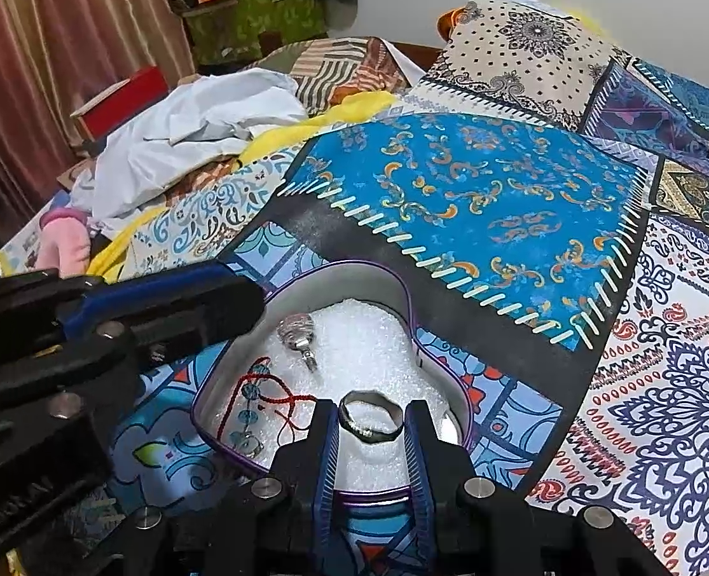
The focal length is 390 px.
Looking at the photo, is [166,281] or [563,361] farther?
[563,361]

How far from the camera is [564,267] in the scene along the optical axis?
0.633ft

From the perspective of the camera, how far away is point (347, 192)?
0.746 feet

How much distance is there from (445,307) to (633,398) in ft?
0.337

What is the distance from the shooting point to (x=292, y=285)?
0.544ft

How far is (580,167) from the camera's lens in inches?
10.79

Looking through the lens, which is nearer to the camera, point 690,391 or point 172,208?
point 690,391

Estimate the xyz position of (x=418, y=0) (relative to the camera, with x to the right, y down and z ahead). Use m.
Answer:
(0.232, -1.110, 1.201)

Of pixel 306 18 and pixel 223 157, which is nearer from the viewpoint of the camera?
pixel 223 157

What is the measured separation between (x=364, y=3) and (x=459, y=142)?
1516 mm

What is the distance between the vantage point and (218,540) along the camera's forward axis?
0.058 metres

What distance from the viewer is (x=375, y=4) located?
1301 mm

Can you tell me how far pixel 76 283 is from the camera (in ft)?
0.337

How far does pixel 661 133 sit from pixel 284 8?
1369 mm

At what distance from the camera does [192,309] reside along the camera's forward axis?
0.098m

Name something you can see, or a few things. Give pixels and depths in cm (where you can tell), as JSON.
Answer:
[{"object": "red cord bracelet", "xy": [258, 398]}, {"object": "purple-rimmed curvy box", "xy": [318, 276], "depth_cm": 16.9}, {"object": "bed", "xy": [505, 203], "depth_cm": 22.6}, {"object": "silver ring", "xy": [295, 336]}, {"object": "metal band ring", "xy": [369, 412]}]

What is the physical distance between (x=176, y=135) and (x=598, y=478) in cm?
71.0

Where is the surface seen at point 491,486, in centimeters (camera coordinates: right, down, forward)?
(2.9, 4.2, 7.2)
